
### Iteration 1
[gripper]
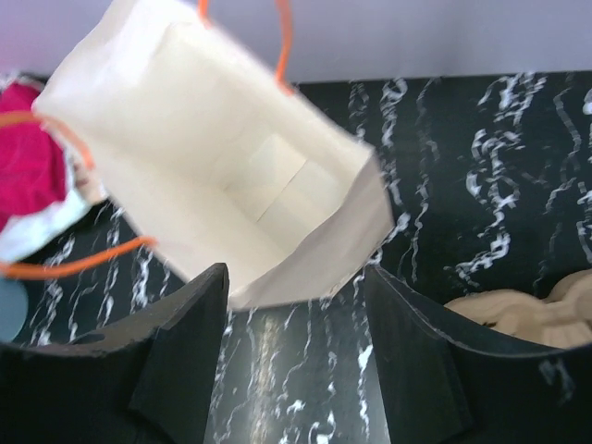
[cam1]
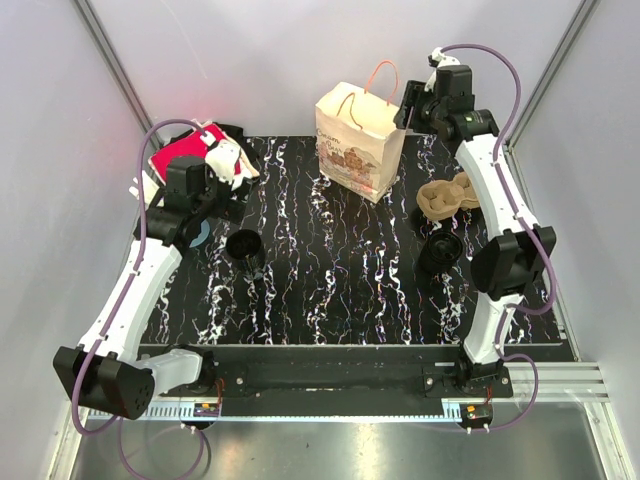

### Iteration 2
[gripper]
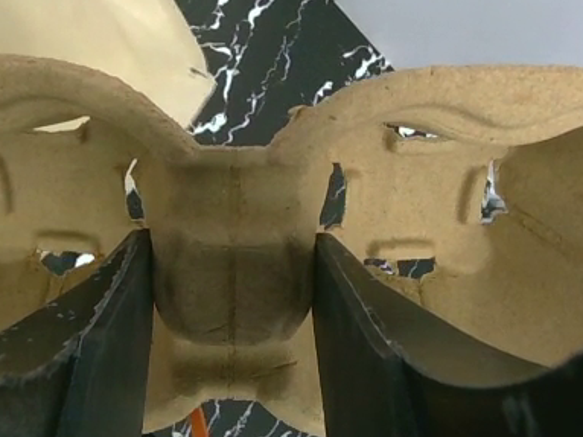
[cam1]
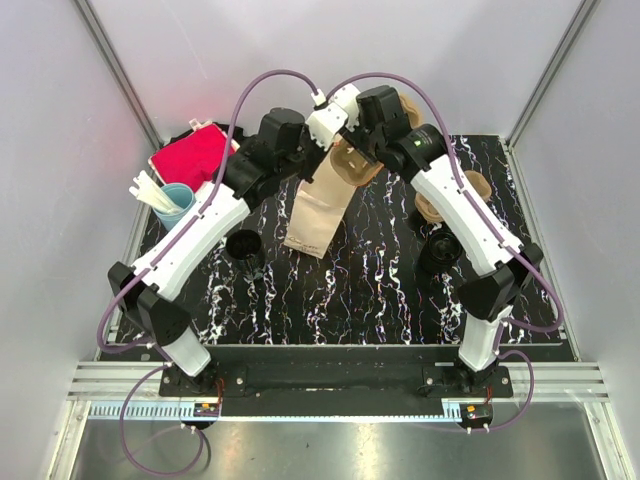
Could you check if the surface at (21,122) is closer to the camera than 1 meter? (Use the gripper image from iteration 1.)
Yep
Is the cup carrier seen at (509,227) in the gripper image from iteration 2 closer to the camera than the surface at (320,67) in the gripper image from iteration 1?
Yep
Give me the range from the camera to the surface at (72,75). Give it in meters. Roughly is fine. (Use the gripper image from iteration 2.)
0.11
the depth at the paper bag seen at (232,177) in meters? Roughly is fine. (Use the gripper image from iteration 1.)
0.46
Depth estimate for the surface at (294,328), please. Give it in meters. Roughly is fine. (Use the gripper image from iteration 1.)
0.44
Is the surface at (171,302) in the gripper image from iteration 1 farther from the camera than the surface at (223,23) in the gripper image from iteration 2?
Nope
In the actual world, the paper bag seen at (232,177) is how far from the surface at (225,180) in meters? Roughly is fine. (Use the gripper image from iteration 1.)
0.01
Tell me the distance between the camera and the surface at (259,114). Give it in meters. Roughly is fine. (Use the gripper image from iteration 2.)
0.54
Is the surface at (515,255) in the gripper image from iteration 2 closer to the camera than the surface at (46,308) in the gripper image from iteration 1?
Yep
